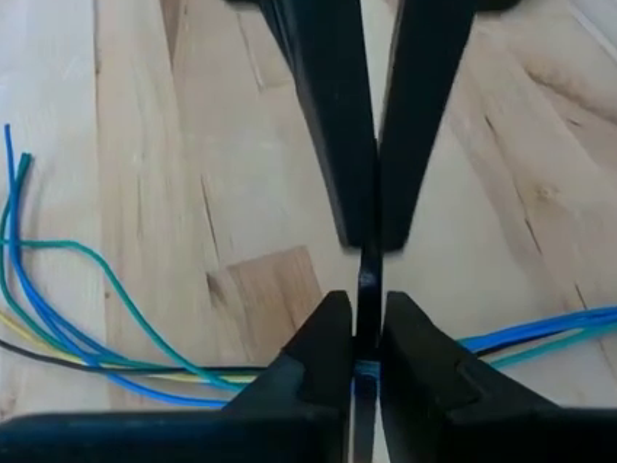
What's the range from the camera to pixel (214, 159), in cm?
23.8
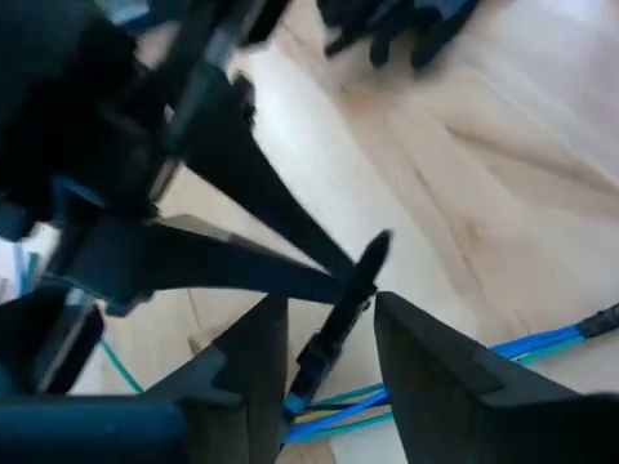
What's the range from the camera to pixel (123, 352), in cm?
20.5
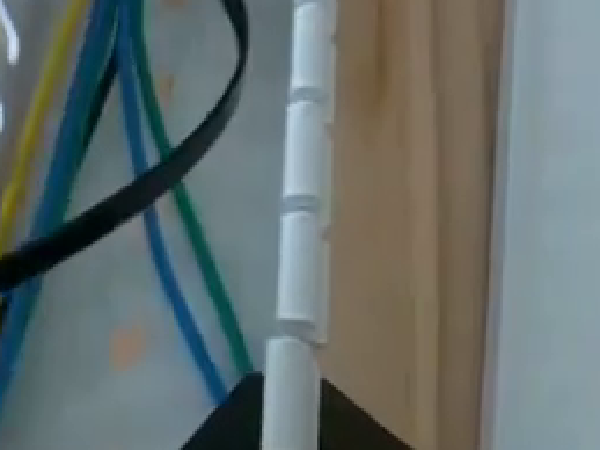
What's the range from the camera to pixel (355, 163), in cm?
17.3
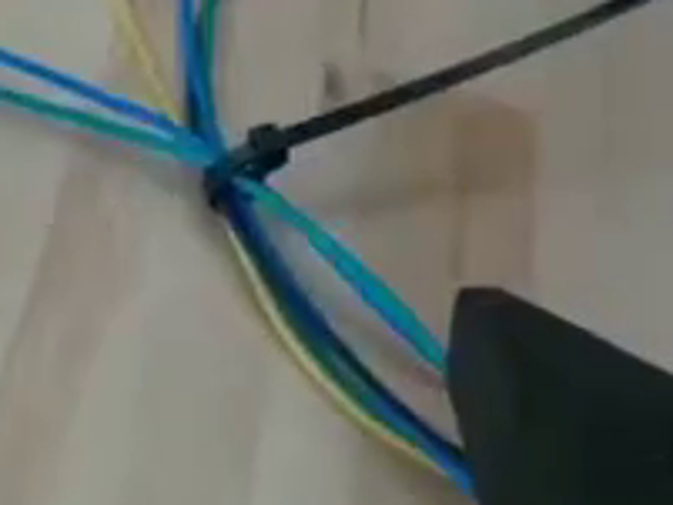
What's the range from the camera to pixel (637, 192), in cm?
24.2
